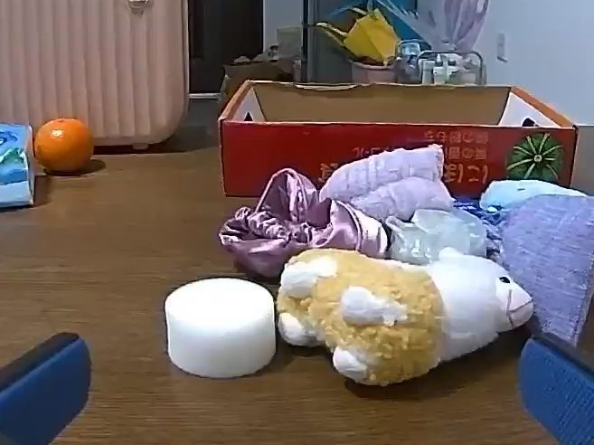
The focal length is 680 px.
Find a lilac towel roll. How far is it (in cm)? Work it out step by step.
Pixel: (392, 177)
Edges: (377, 155), (391, 218)
Size in pixels = √((391 − 377)² + (218 − 155)²) = 65 px
Physical size ≈ 4.6 cm
Depth = focal length × physical size / size in pixels = 680 × 4.6 / 65 = 48.1 cm
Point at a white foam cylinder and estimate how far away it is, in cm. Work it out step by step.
Pixel: (220, 327)
Edges: (166, 332), (276, 324)
Size in pixels = √((276 − 166)² + (332 − 324)²) = 110 px
Physical size ≈ 5.9 cm
Depth = focal length × physical size / size in pixels = 680 × 5.9 / 110 = 36.5 cm
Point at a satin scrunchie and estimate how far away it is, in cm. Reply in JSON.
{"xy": [283, 228], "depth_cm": 44.8}
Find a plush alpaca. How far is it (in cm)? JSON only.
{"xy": [401, 309], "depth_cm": 31.7}
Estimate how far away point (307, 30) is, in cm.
341.8
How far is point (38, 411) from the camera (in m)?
0.11
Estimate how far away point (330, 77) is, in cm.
345.0
